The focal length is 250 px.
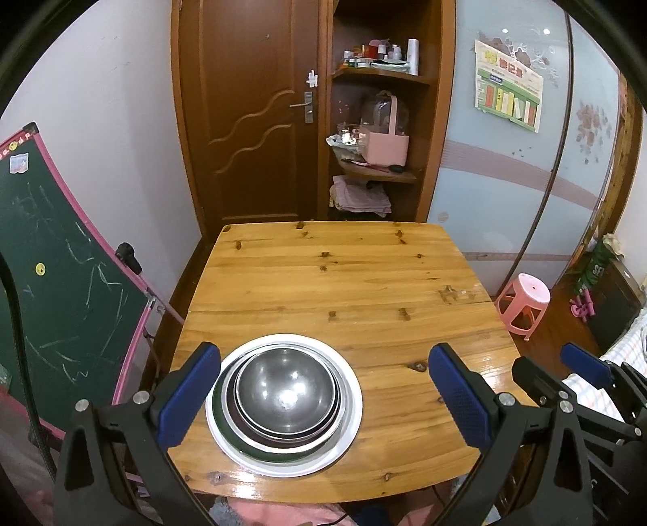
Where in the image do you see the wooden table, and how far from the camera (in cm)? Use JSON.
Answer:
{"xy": [343, 275], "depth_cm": 53.3}

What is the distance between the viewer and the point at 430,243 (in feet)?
2.072

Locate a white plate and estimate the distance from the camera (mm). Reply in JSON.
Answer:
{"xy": [351, 405], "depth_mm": 312}

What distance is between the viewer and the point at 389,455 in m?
0.266

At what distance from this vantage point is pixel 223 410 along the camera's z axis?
0.806 feet

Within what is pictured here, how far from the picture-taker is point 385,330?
0.428 metres

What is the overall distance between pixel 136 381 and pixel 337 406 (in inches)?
42.47

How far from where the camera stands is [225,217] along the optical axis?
162.0 centimetres

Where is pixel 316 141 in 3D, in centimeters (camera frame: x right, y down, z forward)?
(-3.3, -78.1, 131.2)

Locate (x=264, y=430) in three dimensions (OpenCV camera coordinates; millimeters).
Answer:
(-59, 159, 213)

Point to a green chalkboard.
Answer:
(53, 291)

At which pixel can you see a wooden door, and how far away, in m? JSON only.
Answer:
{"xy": [251, 121], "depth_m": 1.201}

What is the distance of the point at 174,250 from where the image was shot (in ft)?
4.235

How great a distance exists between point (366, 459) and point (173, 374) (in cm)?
30.6

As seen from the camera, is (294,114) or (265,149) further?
(265,149)

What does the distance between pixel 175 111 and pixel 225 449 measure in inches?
64.10

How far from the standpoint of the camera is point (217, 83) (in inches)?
39.65

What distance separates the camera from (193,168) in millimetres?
1350

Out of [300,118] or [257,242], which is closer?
[257,242]

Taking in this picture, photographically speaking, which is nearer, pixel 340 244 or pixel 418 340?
pixel 418 340

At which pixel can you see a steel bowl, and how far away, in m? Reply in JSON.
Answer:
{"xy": [285, 391], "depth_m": 0.262}

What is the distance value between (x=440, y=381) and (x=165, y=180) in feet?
4.920
